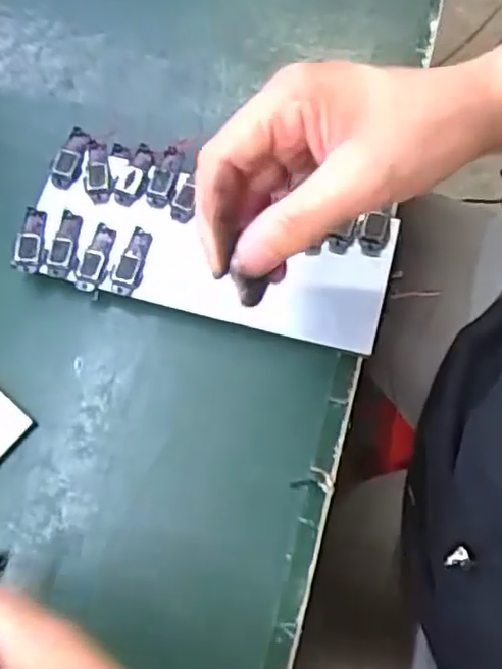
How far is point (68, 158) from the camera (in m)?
0.384
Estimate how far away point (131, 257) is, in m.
0.363
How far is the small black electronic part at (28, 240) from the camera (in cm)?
36.5
